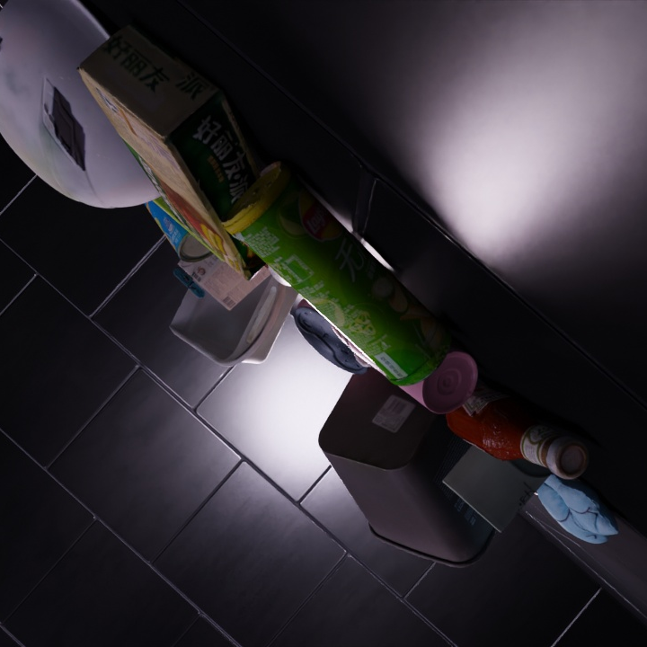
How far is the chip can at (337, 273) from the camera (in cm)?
69.8
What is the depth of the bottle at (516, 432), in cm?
77.0
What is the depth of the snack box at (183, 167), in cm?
71.8
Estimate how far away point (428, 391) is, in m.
0.823
